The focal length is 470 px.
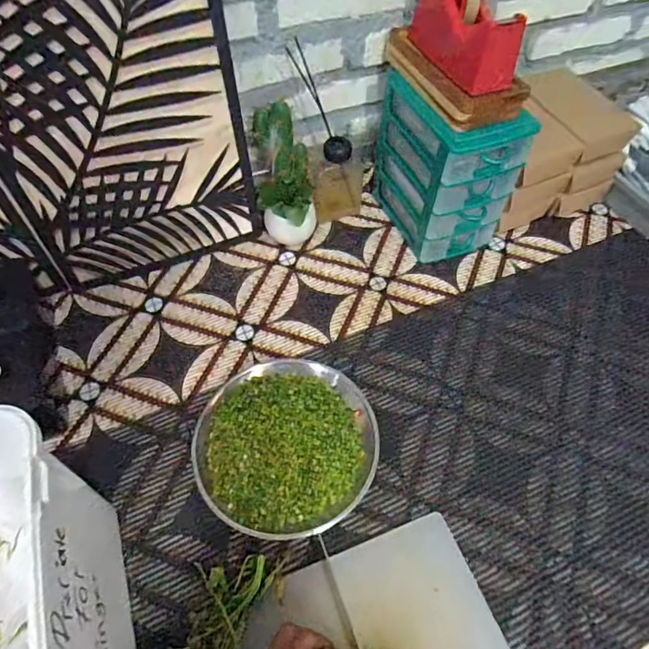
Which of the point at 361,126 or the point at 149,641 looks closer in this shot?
the point at 149,641

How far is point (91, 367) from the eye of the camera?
63.1 centimetres

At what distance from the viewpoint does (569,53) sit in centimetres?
81.5

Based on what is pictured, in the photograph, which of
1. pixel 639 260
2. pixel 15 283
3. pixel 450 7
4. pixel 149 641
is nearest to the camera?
pixel 149 641

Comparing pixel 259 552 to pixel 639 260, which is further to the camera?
pixel 639 260

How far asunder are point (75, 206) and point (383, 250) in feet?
1.450

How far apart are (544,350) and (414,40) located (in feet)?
1.470

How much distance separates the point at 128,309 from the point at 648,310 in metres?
0.747

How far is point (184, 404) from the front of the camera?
0.597 meters

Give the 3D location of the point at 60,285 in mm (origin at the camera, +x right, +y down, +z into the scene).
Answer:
(-381, -56, 678)

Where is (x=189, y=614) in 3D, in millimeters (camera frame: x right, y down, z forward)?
(-130, 280, 453)

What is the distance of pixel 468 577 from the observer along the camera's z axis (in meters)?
0.477

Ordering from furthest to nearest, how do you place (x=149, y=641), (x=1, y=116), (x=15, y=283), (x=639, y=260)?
(x=639, y=260)
(x=15, y=283)
(x=1, y=116)
(x=149, y=641)

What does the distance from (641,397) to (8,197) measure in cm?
82.8

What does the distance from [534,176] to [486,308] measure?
0.743 ft

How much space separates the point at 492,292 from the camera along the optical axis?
688 millimetres

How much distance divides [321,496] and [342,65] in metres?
0.574

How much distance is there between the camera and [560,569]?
0.489 metres

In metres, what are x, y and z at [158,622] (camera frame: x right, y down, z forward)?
(-0.161, 0.289, 0.455)

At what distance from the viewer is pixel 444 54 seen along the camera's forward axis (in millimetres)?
588

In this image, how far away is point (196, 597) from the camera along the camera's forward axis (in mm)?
464

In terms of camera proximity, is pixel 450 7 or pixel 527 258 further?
pixel 527 258

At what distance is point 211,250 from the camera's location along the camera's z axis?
2.424 ft
